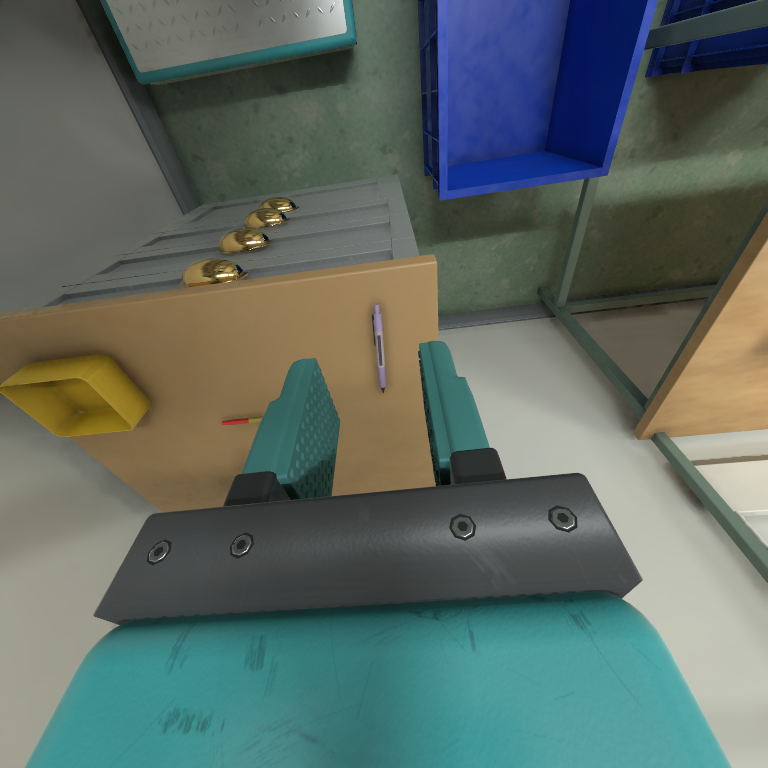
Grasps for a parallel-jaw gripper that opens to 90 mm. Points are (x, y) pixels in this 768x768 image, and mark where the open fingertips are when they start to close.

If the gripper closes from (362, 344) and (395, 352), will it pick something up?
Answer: Yes

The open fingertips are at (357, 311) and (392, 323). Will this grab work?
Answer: No

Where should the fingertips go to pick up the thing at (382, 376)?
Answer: [[368, 350], [392, 349]]

